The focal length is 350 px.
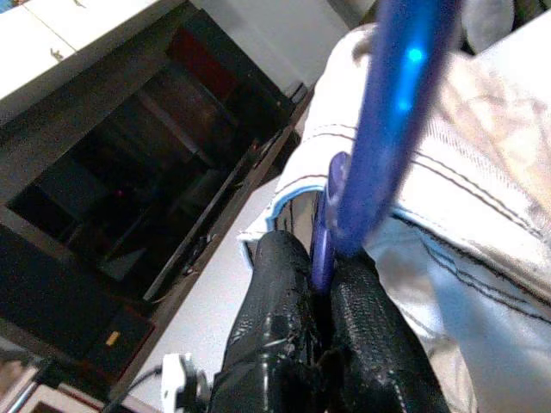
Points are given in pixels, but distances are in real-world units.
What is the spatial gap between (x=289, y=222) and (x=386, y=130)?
0.052m

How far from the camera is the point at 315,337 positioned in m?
0.064

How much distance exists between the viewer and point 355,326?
6.3 cm

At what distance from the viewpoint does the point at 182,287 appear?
0.965 meters

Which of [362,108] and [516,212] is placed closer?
[362,108]

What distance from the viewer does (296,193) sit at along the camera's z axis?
0.097m

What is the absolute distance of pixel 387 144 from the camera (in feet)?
0.216

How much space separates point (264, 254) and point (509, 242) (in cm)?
6.2

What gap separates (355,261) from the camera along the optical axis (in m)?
0.074

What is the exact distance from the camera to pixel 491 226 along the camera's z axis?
90 millimetres

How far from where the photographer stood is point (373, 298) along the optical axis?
0.066m

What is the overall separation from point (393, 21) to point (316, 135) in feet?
0.226

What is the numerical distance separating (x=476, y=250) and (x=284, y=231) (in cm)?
4.8

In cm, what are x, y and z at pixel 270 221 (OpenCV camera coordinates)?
(-0.1, 0.5, 10.4)

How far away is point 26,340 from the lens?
0.880m

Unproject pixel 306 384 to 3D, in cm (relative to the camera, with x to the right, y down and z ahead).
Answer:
(0.5, 3.0, 5.9)

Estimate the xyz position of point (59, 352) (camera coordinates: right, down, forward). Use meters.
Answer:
(-0.560, 0.385, 0.902)

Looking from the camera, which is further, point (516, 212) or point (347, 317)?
point (516, 212)

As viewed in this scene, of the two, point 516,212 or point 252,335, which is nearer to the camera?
point 252,335

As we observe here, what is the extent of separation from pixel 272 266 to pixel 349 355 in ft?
0.074

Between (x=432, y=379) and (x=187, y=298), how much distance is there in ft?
2.720
